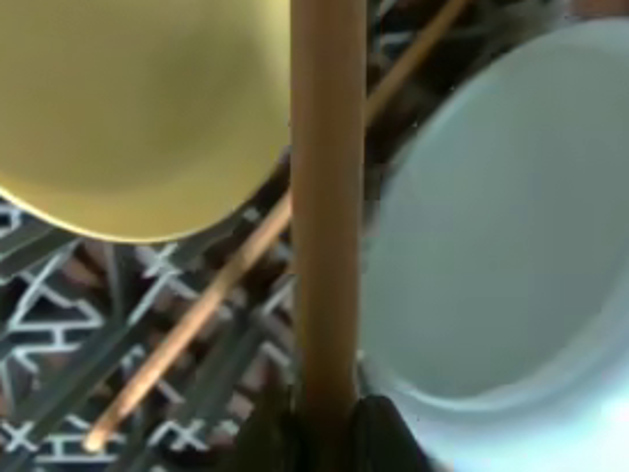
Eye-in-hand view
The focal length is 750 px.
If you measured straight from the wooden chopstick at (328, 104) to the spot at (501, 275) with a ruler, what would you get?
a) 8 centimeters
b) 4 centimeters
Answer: a
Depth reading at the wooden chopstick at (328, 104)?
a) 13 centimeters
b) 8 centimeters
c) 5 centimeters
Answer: b
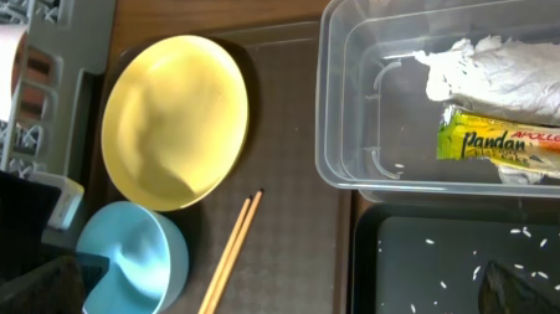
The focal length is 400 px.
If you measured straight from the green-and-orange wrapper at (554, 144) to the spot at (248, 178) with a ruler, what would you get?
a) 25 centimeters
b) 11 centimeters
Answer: a
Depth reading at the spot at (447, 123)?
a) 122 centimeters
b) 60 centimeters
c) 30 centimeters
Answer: c
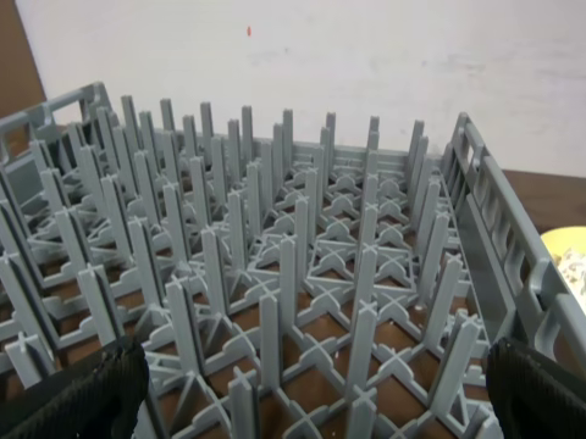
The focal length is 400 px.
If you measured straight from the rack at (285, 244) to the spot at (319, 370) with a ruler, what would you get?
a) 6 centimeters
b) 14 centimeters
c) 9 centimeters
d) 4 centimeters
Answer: c
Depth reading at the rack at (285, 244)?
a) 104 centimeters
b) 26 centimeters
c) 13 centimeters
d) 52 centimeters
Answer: b
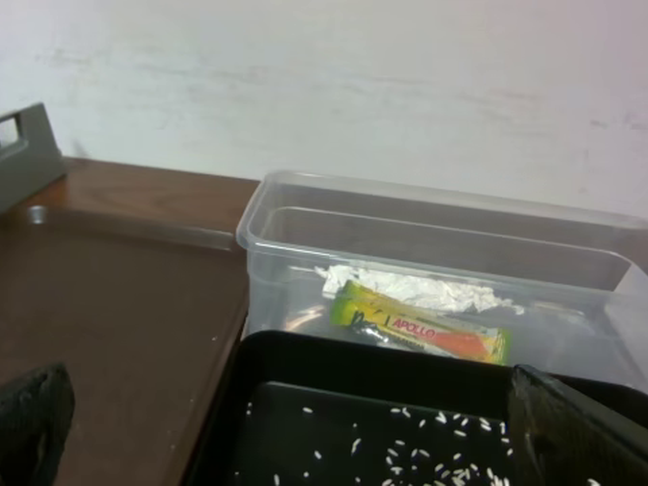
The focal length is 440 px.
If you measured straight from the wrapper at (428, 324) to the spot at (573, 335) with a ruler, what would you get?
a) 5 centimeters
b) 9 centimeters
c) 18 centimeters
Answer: b
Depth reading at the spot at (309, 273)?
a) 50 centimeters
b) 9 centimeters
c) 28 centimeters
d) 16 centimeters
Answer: c
